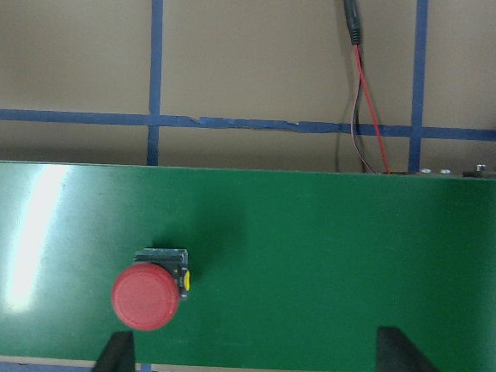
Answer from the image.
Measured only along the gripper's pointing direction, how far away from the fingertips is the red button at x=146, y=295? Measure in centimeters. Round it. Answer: about 8 centimeters
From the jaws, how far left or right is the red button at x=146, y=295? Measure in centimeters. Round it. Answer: left by 6 centimeters
